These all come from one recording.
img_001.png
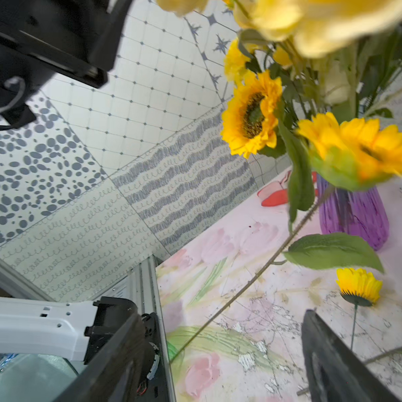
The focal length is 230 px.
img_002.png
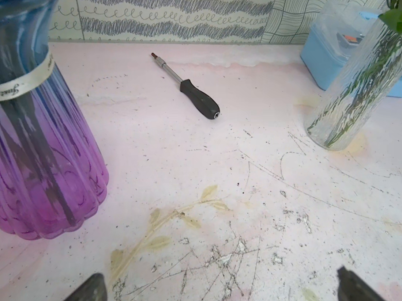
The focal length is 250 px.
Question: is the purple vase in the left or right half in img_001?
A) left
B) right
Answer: B

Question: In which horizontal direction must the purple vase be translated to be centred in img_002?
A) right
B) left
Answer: A

